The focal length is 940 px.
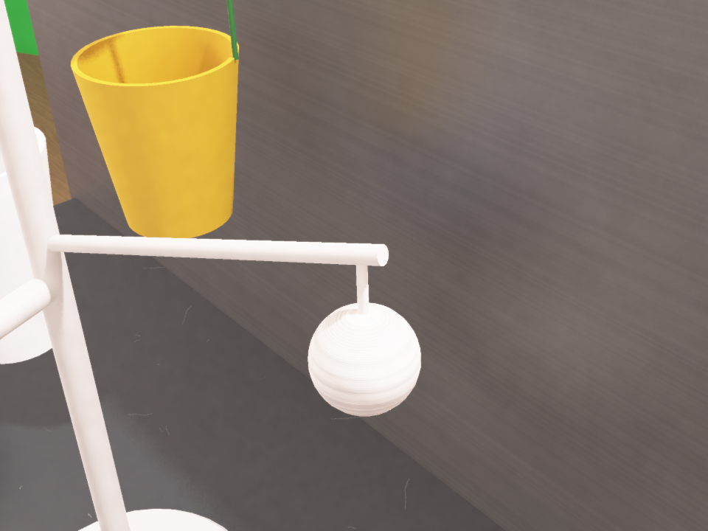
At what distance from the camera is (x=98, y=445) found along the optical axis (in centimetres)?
45.2

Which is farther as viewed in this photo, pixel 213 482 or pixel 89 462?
pixel 213 482

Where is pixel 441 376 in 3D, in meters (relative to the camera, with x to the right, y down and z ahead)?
(0.053, 0.067, 0.565)

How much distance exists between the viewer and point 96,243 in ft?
1.222

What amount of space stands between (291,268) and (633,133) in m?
0.318

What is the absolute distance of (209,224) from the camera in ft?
1.703

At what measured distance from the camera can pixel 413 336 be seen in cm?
32.5

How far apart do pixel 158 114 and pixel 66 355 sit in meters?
0.127

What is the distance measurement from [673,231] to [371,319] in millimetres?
151

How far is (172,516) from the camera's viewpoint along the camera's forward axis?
1.885 ft

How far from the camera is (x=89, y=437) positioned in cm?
44.7

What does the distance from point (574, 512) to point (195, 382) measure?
1.006ft

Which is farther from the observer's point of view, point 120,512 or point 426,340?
point 426,340

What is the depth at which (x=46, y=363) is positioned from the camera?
725 millimetres

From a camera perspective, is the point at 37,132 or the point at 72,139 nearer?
the point at 37,132

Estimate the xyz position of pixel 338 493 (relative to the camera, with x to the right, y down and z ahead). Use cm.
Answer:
(-1.0, 14.7, 60.4)

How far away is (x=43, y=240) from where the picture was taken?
38.7 cm
